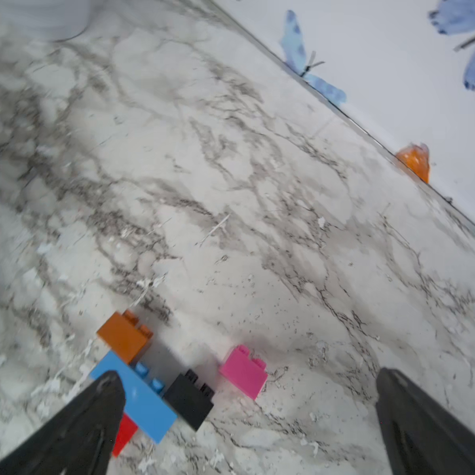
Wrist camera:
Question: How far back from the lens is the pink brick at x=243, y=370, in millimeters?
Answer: Approximately 198 millimeters.

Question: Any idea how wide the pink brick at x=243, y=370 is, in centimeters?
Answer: About 3.2 centimeters across.

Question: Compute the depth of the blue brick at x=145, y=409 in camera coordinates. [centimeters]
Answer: It's about 17.5 centimeters away.

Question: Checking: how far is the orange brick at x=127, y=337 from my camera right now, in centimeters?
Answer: Maybe 18.9 centimeters.

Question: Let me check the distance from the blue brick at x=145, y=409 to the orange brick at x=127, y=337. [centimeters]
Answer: Estimated: 4.6 centimeters.

